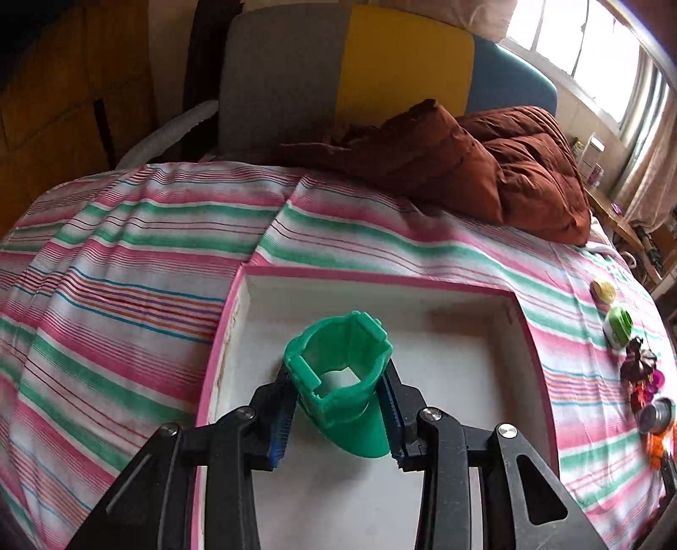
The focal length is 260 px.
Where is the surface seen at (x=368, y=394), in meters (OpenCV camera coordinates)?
(0.012, 0.035, 0.089)

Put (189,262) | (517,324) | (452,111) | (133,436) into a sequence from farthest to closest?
(452,111)
(189,262)
(517,324)
(133,436)

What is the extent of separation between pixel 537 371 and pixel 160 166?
0.458 metres

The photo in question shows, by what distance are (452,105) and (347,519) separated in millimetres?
879

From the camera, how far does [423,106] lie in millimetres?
197

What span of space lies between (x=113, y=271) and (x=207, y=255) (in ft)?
0.326

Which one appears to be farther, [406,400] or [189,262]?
[189,262]

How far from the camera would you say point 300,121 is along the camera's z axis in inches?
25.29

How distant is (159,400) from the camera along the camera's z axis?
12.1cm

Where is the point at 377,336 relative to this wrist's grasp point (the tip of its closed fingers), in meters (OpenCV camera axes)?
(0.015, -0.020, -0.040)

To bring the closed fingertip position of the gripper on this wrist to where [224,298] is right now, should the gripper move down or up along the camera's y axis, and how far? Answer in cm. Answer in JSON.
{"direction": "up", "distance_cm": 3.4}

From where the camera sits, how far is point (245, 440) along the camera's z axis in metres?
0.066

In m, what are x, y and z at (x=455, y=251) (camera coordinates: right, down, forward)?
(0.106, -0.039, 0.211)

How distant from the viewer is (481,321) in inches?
6.68

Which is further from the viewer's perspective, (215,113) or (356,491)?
(215,113)

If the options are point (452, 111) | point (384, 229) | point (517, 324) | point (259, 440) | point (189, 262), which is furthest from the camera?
point (452, 111)

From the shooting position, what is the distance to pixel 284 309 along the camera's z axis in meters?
0.159

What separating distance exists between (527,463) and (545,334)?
0.192 metres

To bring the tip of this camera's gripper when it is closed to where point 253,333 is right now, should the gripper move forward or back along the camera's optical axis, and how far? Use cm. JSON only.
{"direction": "forward", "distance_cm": 1.9}

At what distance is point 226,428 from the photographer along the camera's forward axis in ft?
0.213

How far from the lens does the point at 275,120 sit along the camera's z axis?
0.641 meters

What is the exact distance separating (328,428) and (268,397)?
4.4 centimetres

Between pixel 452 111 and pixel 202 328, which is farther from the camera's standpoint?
pixel 452 111

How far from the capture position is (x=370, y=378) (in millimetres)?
85

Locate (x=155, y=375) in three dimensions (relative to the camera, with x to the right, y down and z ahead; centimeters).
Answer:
(-11.3, 5.0, 12.9)

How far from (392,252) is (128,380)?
0.220 metres

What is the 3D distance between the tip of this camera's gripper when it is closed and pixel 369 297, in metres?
0.048
